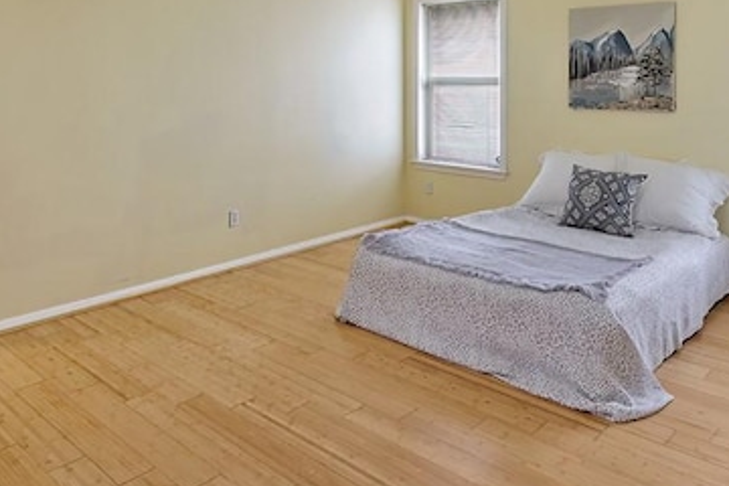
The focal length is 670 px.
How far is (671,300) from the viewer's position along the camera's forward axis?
3.35m

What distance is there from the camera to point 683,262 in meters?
3.56

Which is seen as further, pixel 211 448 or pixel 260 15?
pixel 260 15

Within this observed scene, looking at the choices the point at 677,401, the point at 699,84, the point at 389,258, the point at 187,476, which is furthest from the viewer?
the point at 699,84

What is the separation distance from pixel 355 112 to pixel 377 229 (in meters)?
1.08

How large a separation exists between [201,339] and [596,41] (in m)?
3.48

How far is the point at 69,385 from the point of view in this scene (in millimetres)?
3125

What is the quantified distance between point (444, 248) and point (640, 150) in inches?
77.3

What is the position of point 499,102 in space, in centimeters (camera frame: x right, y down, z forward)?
(115, -120, 563)

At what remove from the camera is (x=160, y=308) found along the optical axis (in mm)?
4170

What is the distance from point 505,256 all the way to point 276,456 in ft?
5.58

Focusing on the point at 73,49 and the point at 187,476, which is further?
the point at 73,49

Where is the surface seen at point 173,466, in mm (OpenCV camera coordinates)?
(-695, 810, 2477)

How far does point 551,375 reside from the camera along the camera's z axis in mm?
2981

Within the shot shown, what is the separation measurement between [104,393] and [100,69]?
6.67 ft

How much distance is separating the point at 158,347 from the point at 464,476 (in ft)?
6.16

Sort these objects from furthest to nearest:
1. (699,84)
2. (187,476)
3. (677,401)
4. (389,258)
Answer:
(699,84) → (389,258) → (677,401) → (187,476)

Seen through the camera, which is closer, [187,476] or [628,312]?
[187,476]

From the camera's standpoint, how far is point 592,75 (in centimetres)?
492

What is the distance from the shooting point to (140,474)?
243 centimetres

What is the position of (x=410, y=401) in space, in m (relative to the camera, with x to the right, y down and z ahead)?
(0.20, 0.69, 2.96)

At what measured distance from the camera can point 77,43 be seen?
12.8 ft

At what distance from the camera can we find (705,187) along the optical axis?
4197 millimetres
